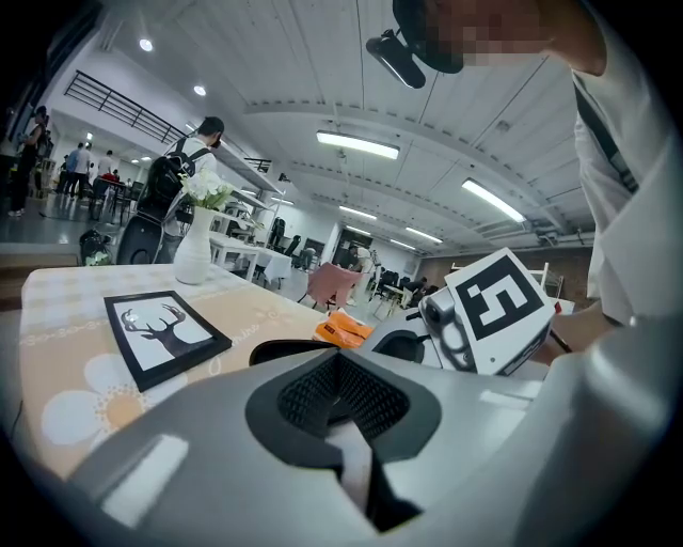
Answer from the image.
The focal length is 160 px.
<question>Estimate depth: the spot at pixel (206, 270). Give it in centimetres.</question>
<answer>36.8 cm.</answer>
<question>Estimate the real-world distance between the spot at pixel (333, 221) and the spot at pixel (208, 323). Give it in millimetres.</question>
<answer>4156 mm.</answer>
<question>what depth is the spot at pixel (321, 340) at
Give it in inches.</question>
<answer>12.8 in.</answer>
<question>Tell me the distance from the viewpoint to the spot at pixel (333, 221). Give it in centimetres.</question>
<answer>413.3 cm.</answer>
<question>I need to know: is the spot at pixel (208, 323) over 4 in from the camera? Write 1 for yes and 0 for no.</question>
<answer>1</answer>
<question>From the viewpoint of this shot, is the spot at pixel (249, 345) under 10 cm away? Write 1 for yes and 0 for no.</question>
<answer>0</answer>
